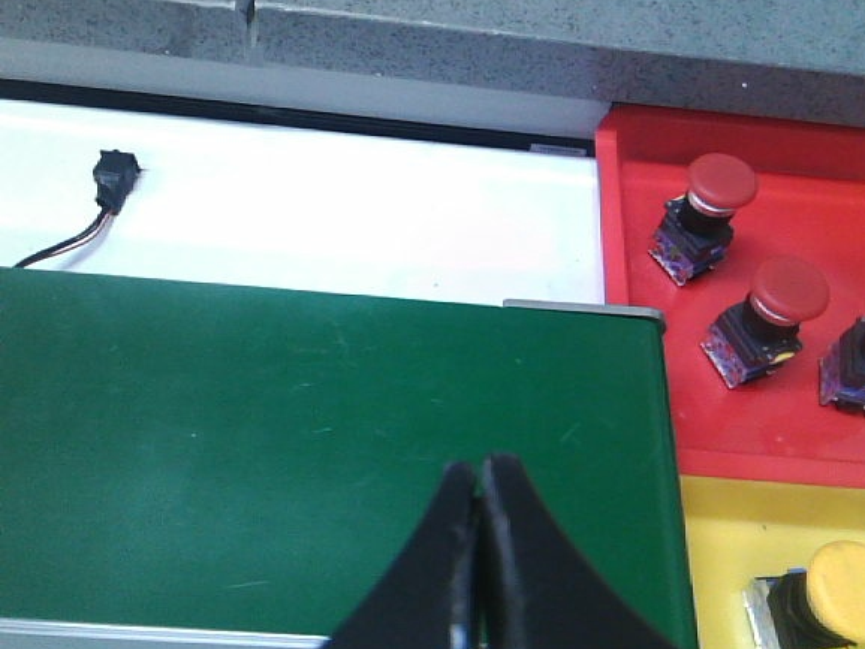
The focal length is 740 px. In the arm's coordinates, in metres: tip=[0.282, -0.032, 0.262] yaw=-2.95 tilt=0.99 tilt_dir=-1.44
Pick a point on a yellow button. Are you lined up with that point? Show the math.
Yellow button: at (856, 591)
Where the gripper would land if lowered vertically: below the picture
Error right in the picture ≈ 0.154 m
Error up in the picture ≈ 0.037 m
Picture right, in the arm's axes = (cos(yaw), sin(yaw)) = (cos(-2.95), sin(-2.95)) = (-0.982, -0.190)
Picture up, in the arm's axes = (-sin(yaw), cos(yaw)) = (0.190, -0.982)
Move = error right × picture right + error up × picture up = 0.154 × (-0.982, -0.190) + 0.037 × (0.190, -0.982) = (-0.144, -0.066) m
Target = tip + move = (0.282, -0.032) + (-0.144, -0.066) = (0.138, -0.098) m
Length of the move = √((-0.144)² + (-0.066)²) = 0.158 m
Lined up (within 0.02 m)? 0.158 ≥ 0.02, so no
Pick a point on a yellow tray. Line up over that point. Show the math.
Yellow tray: at (750, 528)
Where the gripper would land if lowered vertically: below the picture
Error right in the picture ≈ 0.152 m
Error up in the picture ≈ 0.088 m
Picture right, in the arm's axes = (cos(yaw), sin(yaw)) = (cos(-2.95), sin(-2.95)) = (-0.982, -0.190)
Picture up, in the arm's axes = (-sin(yaw), cos(yaw)) = (0.190, -0.982)
Move = error right × picture right + error up × picture up = 0.152 × (-0.982, -0.190) + 0.088 × (0.190, -0.982) = (-0.133, -0.115) m
Target = tip + move = (0.282, -0.032) + (-0.133, -0.115) = (0.149, -0.147) m
Length of the move = √((-0.133)² + (-0.115)²) = 0.176 m
Lined up already (within 0.02 m)? 0.176 ≥ 0.02, so no
